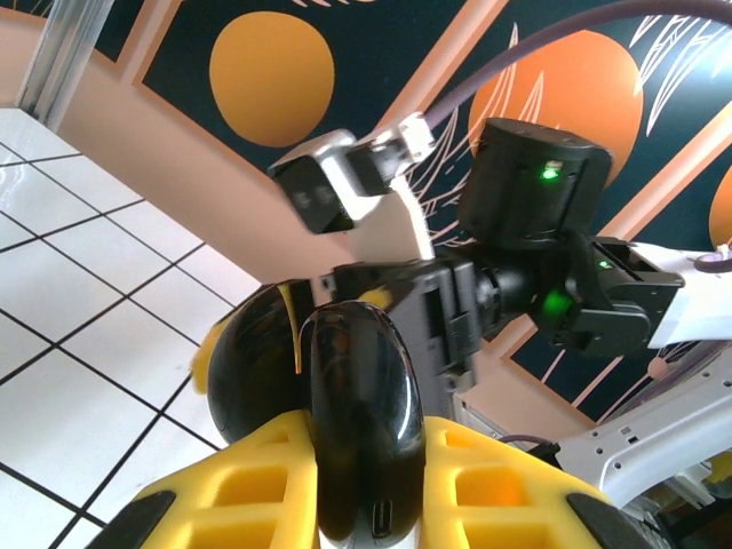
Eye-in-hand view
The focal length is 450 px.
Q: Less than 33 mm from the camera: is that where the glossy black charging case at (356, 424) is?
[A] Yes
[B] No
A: [B] No
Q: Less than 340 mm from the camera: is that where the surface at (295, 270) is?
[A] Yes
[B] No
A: [B] No
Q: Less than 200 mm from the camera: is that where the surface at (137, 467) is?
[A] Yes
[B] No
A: [B] No
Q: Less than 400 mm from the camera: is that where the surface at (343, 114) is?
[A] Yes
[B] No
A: [B] No
